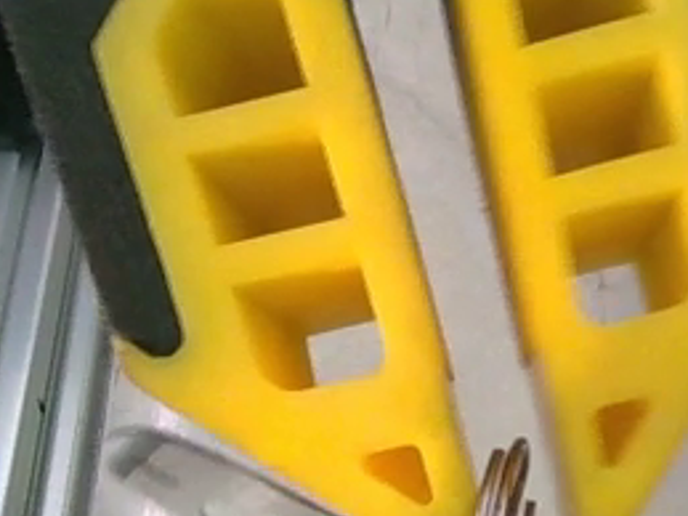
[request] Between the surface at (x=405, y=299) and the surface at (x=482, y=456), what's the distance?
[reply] Close to 21.4 cm.
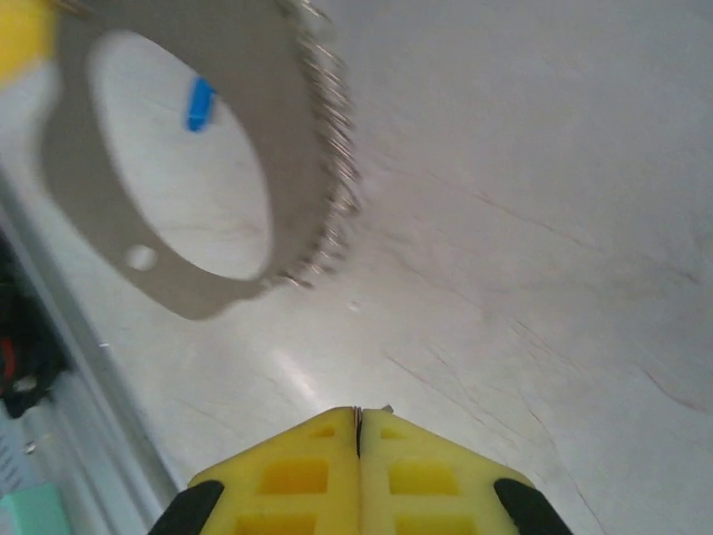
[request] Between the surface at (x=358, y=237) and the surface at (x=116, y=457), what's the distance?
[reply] Close to 23.5 cm.
